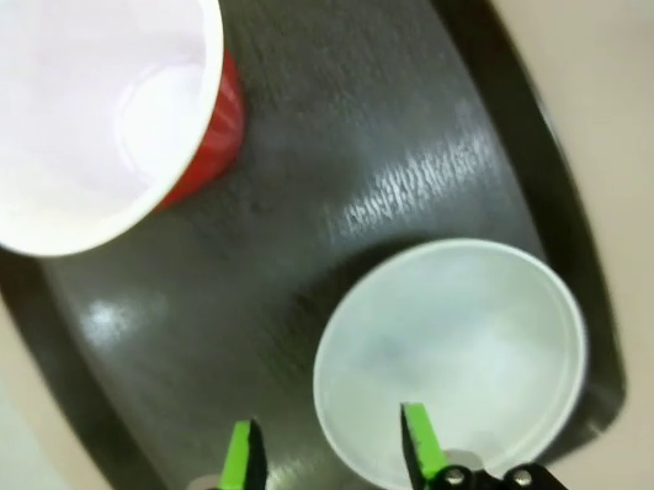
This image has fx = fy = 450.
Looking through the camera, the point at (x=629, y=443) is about nine inches away.
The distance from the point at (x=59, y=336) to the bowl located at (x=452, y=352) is eight inches.
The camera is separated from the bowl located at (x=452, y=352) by eight inches.
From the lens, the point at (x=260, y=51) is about eight inches away.
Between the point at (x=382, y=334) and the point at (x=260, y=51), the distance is six inches.
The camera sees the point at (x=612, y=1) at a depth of eight inches.
